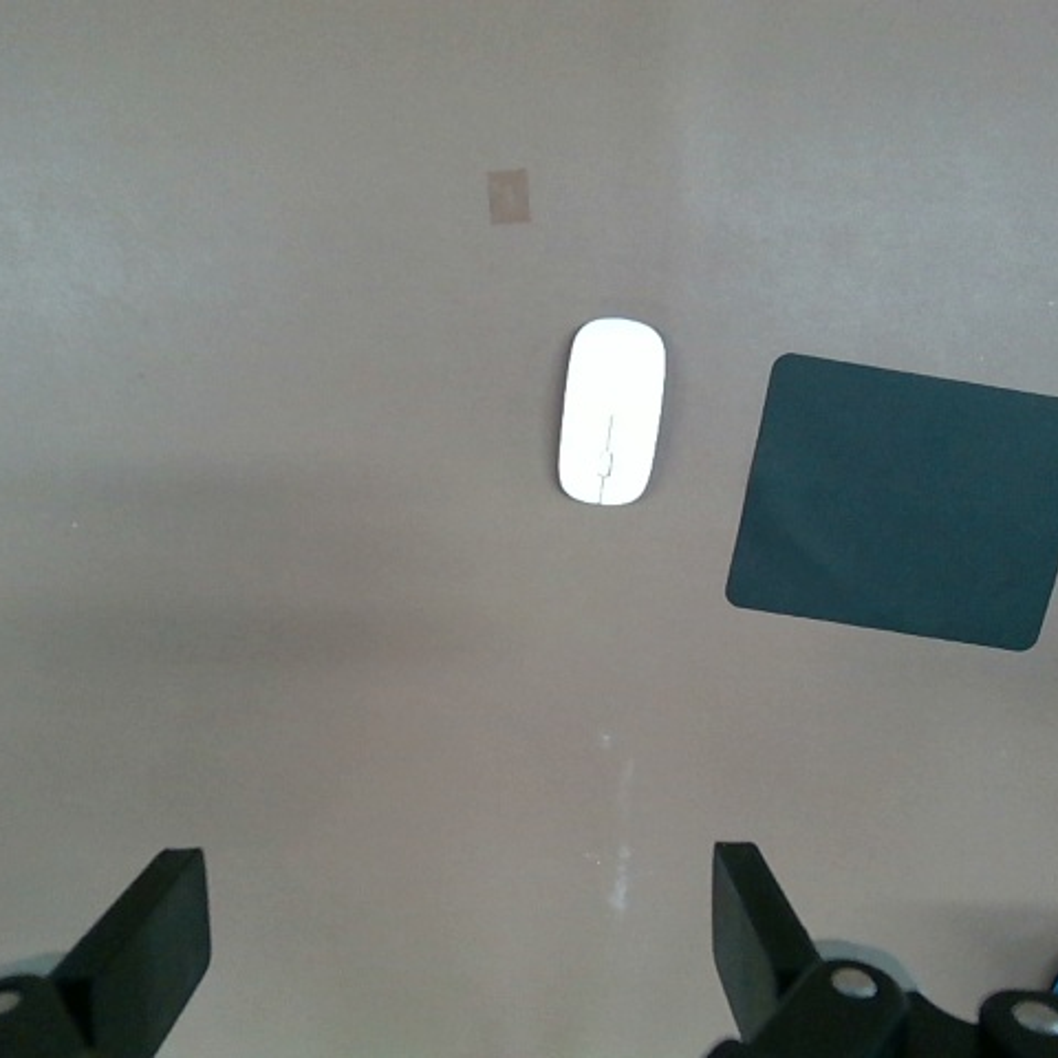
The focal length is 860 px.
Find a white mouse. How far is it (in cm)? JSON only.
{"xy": [616, 353], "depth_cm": 51.4}
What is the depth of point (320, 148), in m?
0.50
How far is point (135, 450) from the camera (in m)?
0.54
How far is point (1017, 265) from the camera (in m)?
0.51
